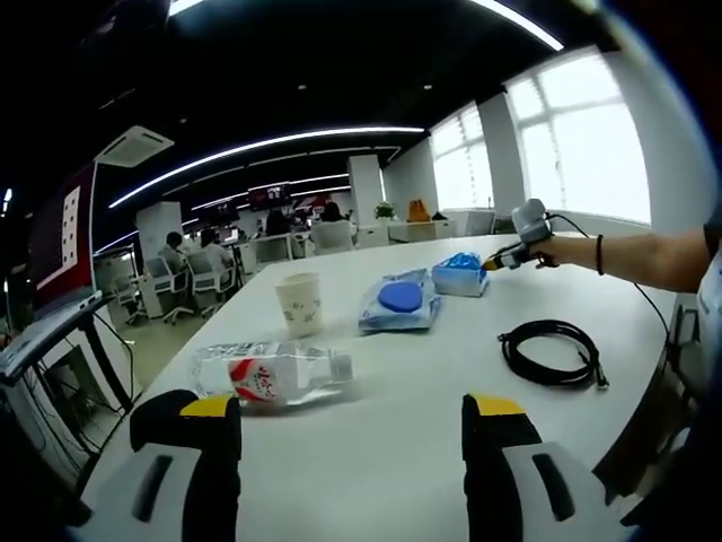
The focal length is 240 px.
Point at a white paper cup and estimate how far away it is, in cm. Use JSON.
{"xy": [299, 293], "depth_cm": 32.9}
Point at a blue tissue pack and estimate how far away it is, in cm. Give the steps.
Pixel: (402, 302)
Edge pixels: (362, 302), (439, 298)
Size in pixels = sqrt((439 - 362)^2 + (302 - 298)^2) = 77 px
True size: about 13.2 cm
Depth = focal length * true size / size in pixels = 240 * 13.2 / 77 = 41.1 cm
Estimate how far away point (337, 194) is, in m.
5.326
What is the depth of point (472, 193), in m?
3.333
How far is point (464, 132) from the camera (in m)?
3.082
